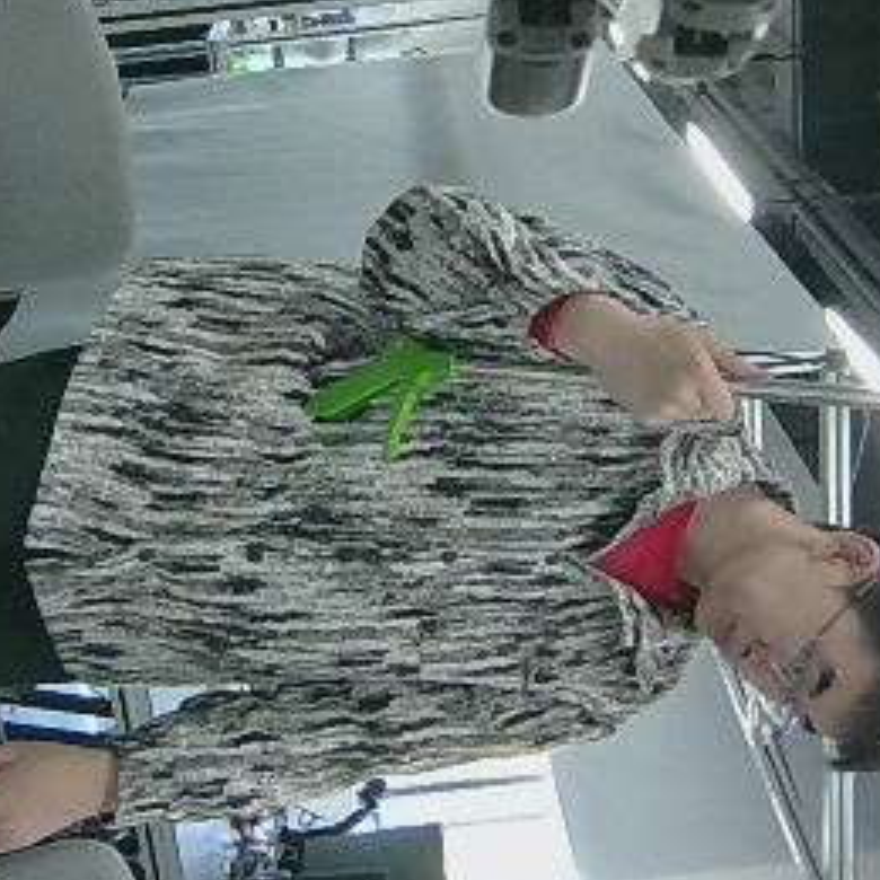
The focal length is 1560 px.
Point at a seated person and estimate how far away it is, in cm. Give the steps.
Pixel: (424, 526)
Endpoints: (411, 191), (466, 764)
Size in pixels = sqrt((466 - 411)^2 + (764 - 191)^2) = 576 px
Physical size: about 56.1 cm
Distance = focal length * physical size / size in pixels = 1560 * 56.1 / 576 = 151.9 cm
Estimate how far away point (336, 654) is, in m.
1.472
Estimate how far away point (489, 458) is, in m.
1.498
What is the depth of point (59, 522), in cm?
144.9
